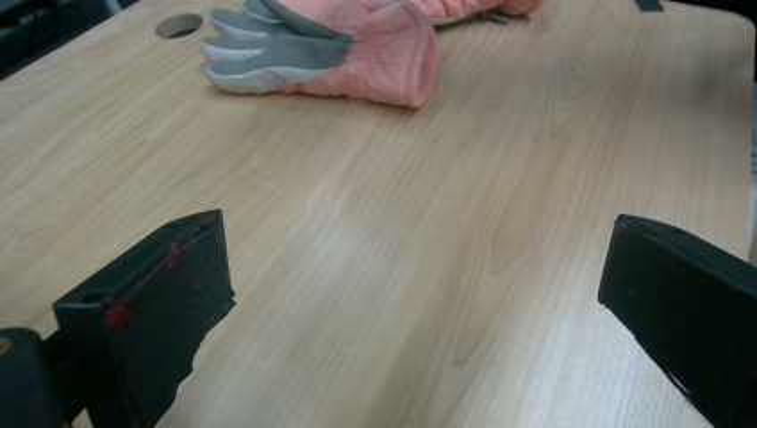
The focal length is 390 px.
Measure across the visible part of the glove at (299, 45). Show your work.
Actual size ≈ 19.8 cm
Opposite edges: (211, 38), (436, 56)
Size in the image = √((436 - 211)² + (56 - 38)²) = 226 px
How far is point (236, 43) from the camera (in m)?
0.336
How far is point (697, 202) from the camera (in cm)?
25.0
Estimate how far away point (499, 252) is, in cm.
23.5
